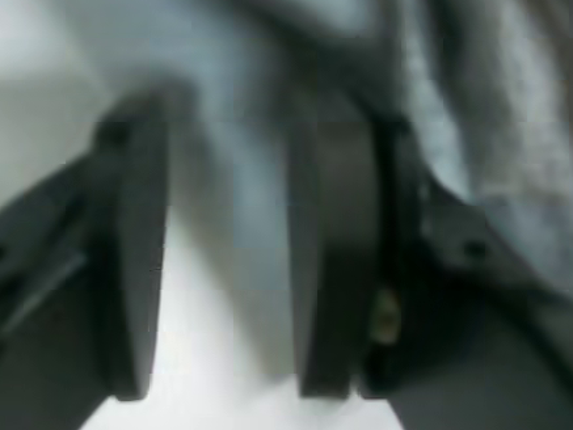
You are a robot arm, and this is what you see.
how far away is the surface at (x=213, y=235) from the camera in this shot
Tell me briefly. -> Looks like 13.7 centimetres.
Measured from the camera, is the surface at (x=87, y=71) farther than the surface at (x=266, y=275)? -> No.
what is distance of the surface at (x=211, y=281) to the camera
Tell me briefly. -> 13.8 centimetres or so.
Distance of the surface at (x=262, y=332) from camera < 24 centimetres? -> Yes.
